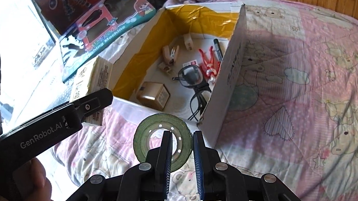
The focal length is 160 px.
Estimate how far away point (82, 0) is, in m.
0.584
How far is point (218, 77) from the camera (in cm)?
20.0
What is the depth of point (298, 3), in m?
0.411
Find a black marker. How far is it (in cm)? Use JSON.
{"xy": [218, 48], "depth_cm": 39.3}
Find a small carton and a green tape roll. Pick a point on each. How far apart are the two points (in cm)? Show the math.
Small carton: pixel (154, 93), depth ≈ 32.4 cm
Green tape roll: pixel (144, 138), depth ≈ 12.3 cm
Offset across the image ≈ 4.3 cm
Depth offset = 32.4 - 12.3 = 20.1 cm
Distance = √(offset across the image² + depth offset²) = √(4.3² + 20.1²) = 20.6 cm
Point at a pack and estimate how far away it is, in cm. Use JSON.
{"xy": [92, 78], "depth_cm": 14.7}
